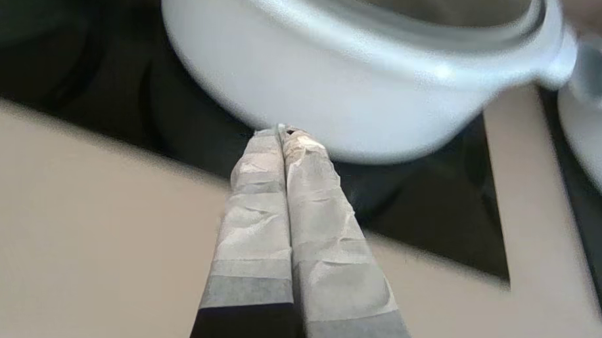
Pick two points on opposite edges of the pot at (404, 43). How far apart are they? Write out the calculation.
Physical span ≈ 32.5 cm
Edges: (171, 43), (576, 43)
Apparent span = 576 - 171 = 405 px
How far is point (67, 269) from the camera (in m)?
0.247
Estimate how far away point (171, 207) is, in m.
0.285
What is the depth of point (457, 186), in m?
0.360
